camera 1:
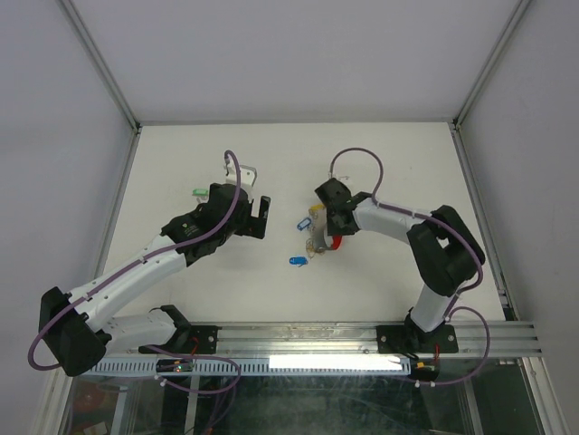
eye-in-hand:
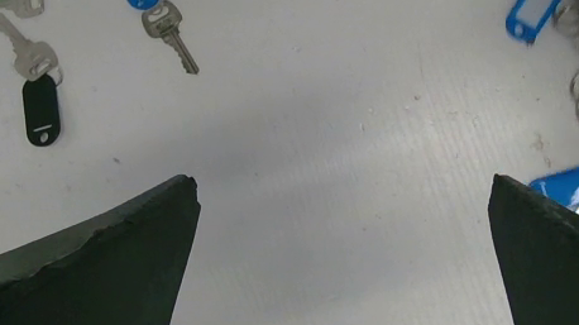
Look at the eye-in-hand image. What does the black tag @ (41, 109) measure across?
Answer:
2.2 cm
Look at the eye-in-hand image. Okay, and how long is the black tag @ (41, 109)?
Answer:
4.4 cm
